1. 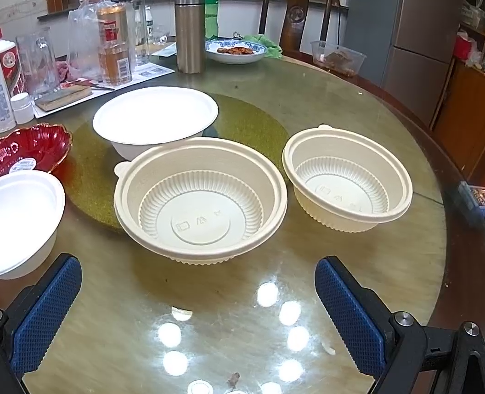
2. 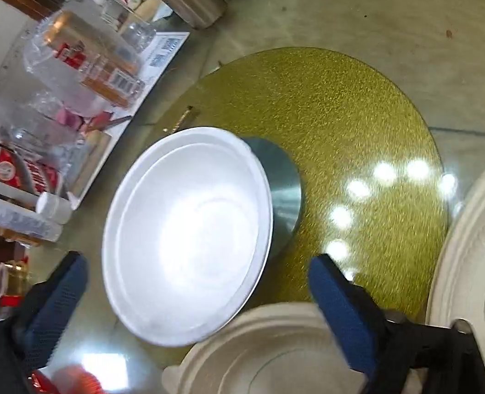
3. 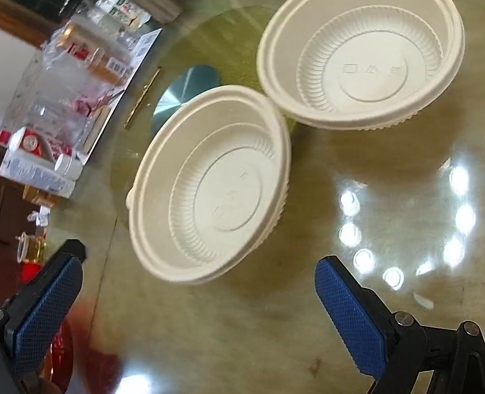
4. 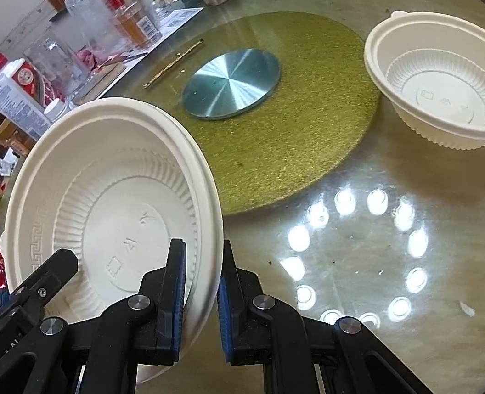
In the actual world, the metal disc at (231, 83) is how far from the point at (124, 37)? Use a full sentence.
The 3D distance between the metal disc at (231, 83) and the point at (124, 37) comes to 11.6 inches.
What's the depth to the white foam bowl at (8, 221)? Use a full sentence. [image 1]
The estimated depth of the white foam bowl at (8, 221) from the camera is 8.6 inches.
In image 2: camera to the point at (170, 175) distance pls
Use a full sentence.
Measured from the camera, the point at (170, 175) is 8.5 inches away.
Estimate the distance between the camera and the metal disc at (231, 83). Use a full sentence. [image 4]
The range from the camera to the metal disc at (231, 83) is 11.6 inches.
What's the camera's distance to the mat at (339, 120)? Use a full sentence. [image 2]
Relative to the camera, the mat at (339, 120) sits at a depth of 8.1 inches.
